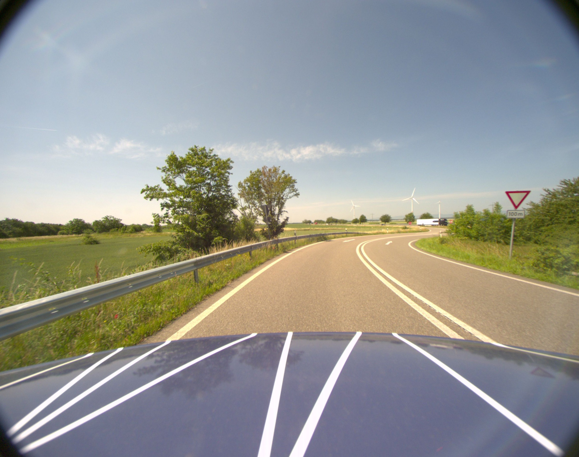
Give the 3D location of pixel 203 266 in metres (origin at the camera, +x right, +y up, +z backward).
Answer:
(-2.38, -0.98, -5.58)

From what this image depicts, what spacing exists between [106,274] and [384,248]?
2620 cm

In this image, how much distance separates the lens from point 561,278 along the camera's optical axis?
230 inches

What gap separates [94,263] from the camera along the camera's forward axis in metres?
26.1

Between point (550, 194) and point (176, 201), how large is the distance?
139 ft

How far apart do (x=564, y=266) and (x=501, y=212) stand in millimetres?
24058

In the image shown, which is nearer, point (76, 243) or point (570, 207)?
point (570, 207)

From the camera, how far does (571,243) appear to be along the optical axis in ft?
67.3

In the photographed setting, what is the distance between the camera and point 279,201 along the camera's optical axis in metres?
21.9

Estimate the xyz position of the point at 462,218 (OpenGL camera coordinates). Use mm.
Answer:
(22042, 1534, -26113)

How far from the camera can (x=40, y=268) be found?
2397cm

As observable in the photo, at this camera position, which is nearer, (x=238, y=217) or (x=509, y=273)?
(x=509, y=273)

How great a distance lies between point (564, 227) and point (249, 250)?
3586cm

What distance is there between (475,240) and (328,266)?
85.3ft

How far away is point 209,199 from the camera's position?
12.6 m

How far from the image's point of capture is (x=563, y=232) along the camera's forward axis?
23257 millimetres

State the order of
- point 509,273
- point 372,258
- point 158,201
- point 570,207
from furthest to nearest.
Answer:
1. point 570,207
2. point 372,258
3. point 158,201
4. point 509,273

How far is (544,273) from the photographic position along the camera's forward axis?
6.25 m

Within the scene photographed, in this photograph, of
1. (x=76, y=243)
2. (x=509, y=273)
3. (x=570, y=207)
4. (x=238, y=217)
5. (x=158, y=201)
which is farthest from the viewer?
(x=76, y=243)

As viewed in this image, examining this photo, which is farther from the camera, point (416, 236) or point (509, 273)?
point (416, 236)

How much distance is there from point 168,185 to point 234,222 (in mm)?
4750

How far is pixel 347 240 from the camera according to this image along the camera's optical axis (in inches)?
965

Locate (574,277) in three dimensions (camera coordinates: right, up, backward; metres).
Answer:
(8.00, -1.30, -5.73)
